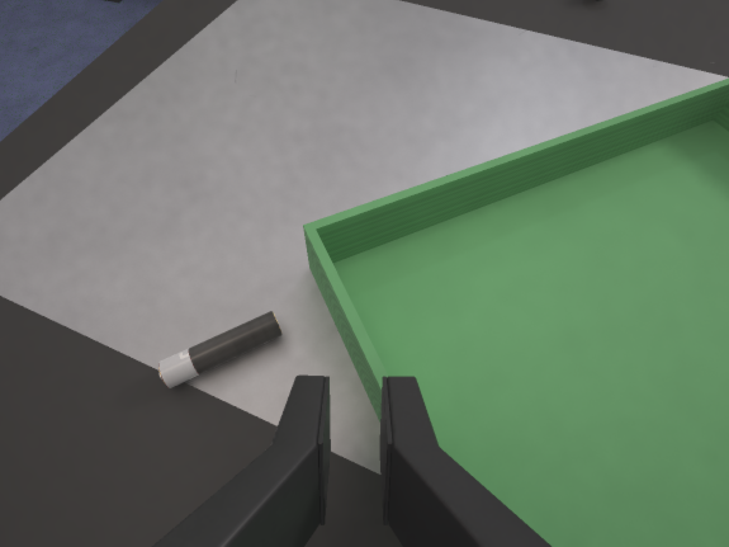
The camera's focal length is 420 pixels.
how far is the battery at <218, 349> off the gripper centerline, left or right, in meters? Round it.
Left 0.05 m
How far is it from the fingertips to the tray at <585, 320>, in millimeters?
117 mm
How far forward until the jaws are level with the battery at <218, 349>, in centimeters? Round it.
5 cm
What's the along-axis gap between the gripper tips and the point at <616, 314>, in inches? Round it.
3 in
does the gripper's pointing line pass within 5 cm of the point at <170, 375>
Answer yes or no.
No
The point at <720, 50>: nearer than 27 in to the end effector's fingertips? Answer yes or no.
Yes
